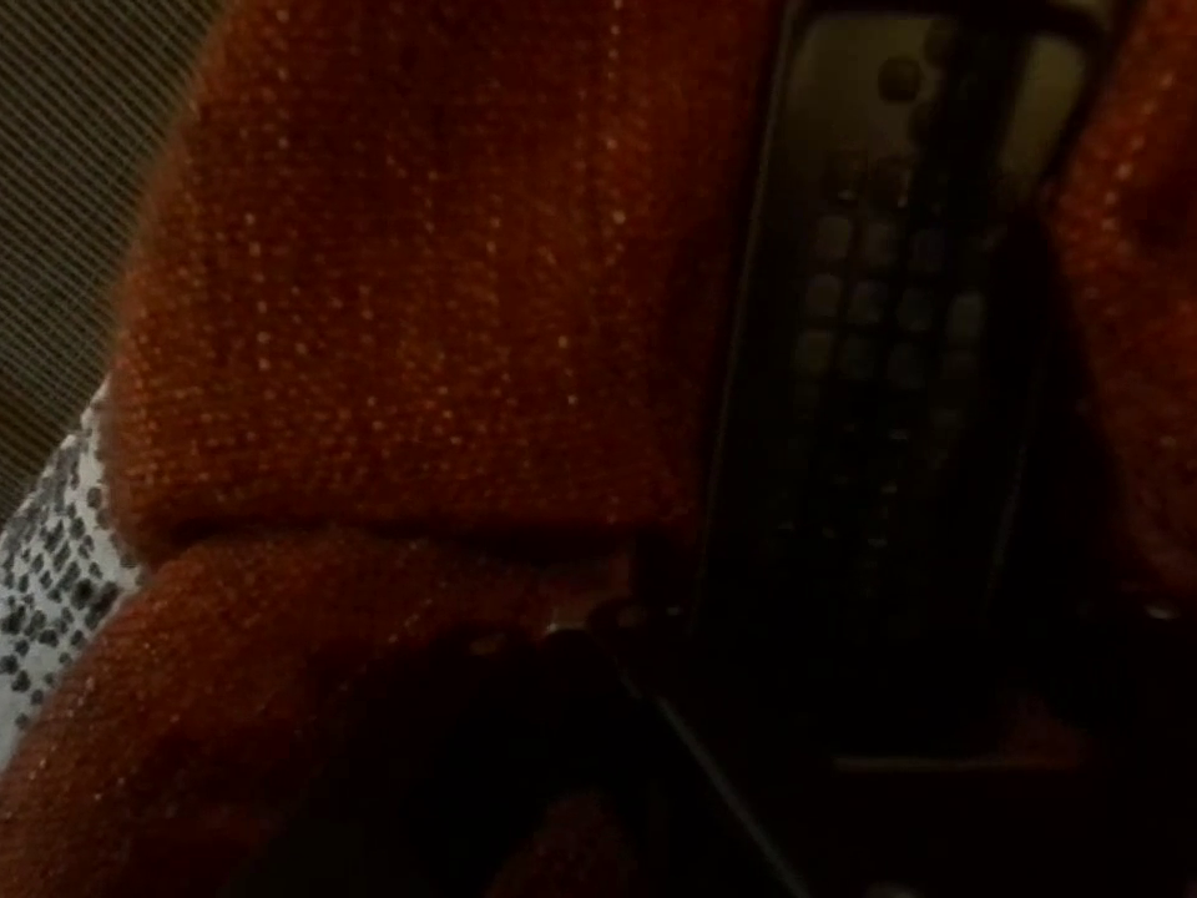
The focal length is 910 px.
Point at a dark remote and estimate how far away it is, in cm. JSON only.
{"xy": [887, 357], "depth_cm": 14.0}
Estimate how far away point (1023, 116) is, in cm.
12.9
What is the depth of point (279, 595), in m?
0.159
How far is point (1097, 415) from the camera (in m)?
0.134
